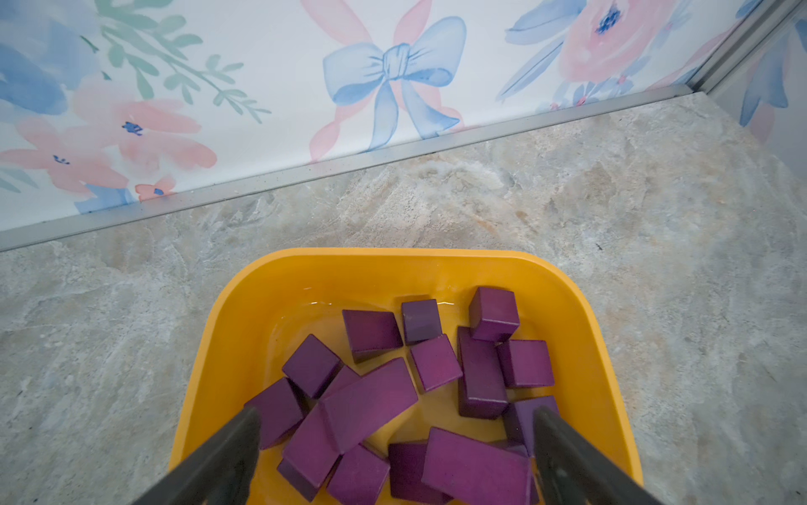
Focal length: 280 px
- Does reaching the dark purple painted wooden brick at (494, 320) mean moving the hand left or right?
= right
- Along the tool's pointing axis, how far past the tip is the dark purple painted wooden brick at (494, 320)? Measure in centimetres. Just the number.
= 10.5
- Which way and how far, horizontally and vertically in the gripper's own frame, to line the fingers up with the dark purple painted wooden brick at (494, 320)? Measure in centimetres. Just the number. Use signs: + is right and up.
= 7.2, -4.7
